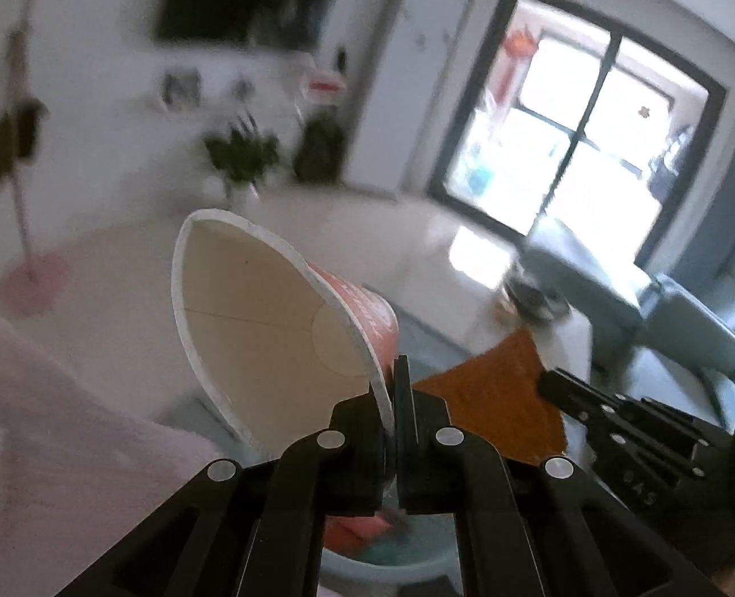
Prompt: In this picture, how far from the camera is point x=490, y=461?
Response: around 0.2 feet

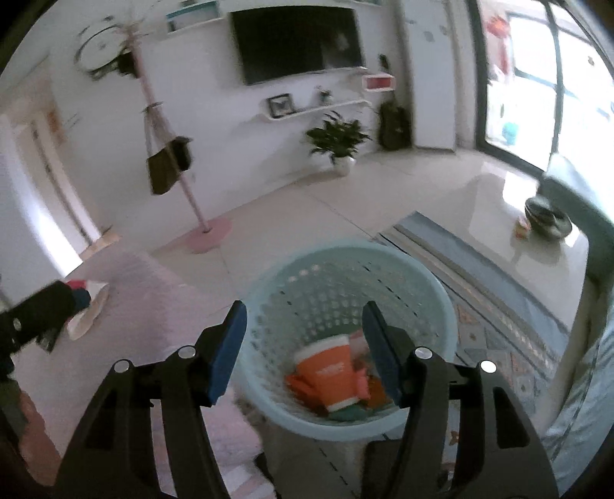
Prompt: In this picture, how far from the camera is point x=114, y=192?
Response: around 4.1 feet

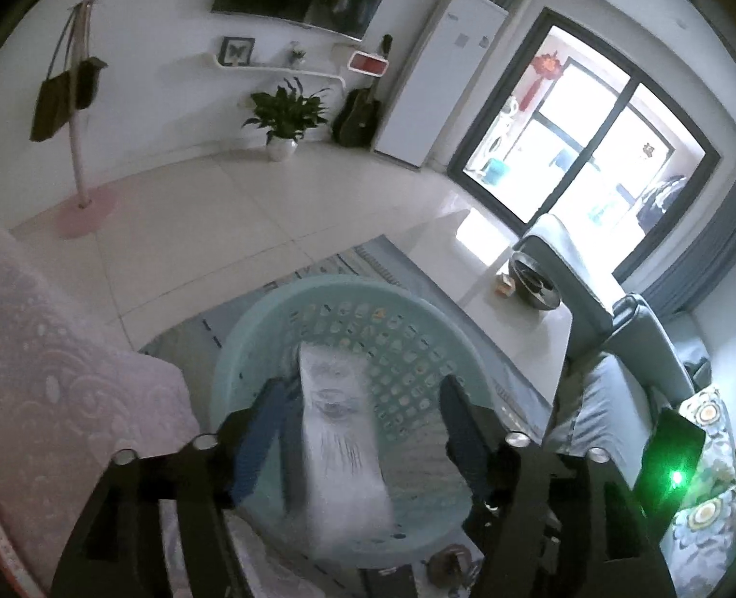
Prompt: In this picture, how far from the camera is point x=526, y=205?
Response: around 8.7 feet

